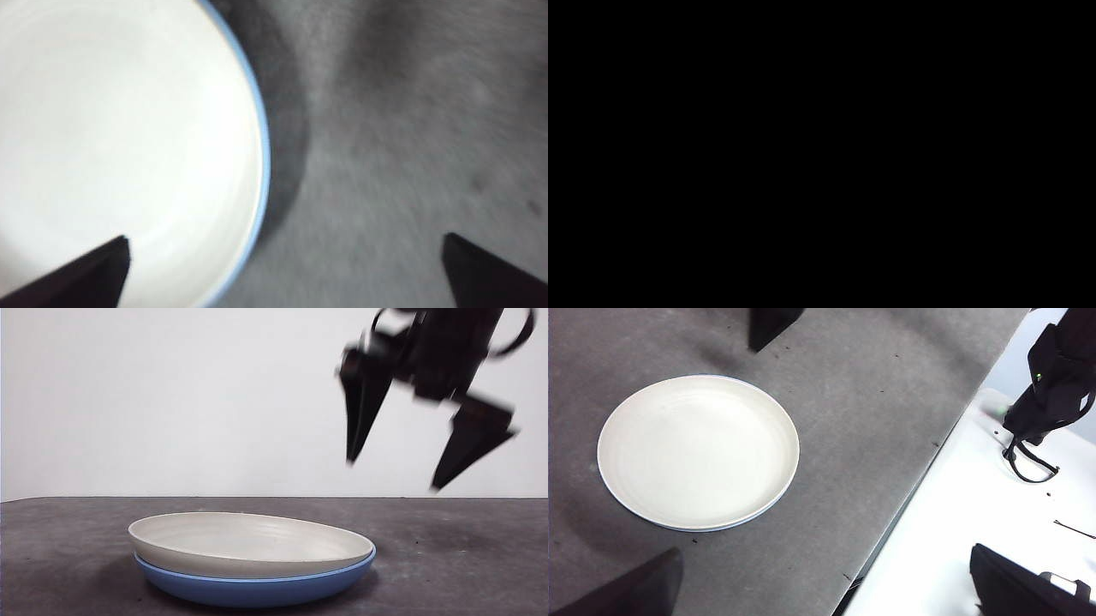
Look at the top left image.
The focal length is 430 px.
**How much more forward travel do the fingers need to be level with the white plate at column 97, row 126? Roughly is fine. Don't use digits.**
eleven centimetres

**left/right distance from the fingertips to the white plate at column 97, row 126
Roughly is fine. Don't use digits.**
left by ten centimetres

